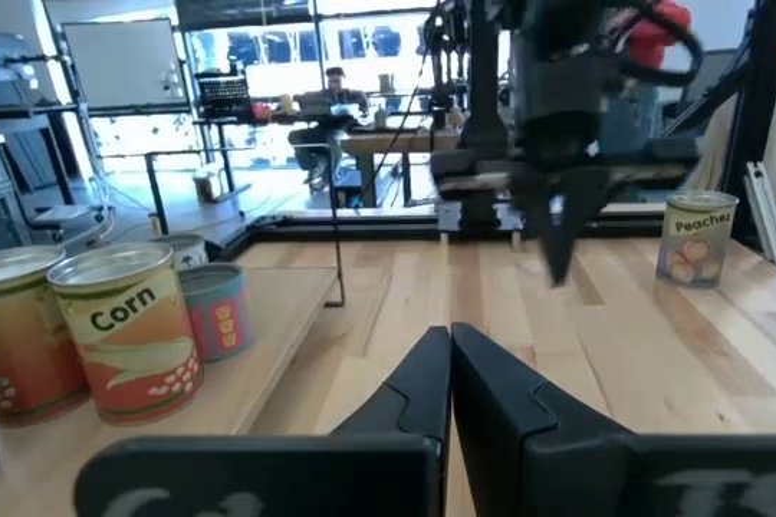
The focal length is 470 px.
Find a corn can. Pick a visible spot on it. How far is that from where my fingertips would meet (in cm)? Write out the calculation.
Where the fingertips would meet: at (447, 344), depth ≈ 11.0 cm
Corn can: at (128, 331), depth ≈ 27.2 cm
Ahead = object depth − fingertip depth = 27.2 − 11.0 = 16.2 cm
Right of the fingertips ≈ -17.2 cm
Down from the fingertips ≈ 2.1 cm
Distance = √(ahead² + right² + down²) = √(16.2² + (-17.2)² + 2.1²) = 23.7 cm
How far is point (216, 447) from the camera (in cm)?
3.5
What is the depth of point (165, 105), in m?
3.545
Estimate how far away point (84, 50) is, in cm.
346.3
